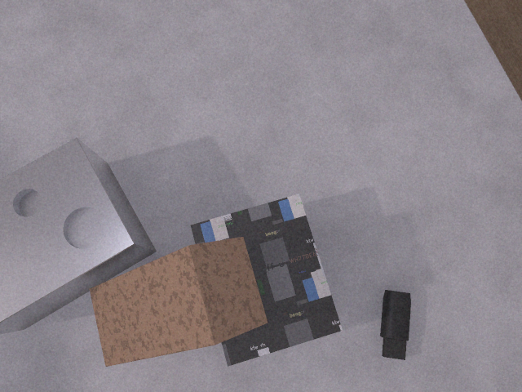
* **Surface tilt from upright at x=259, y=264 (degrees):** 90°
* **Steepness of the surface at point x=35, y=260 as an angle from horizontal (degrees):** 0°
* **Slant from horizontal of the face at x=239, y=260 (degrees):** 48°
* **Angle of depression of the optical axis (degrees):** 78°
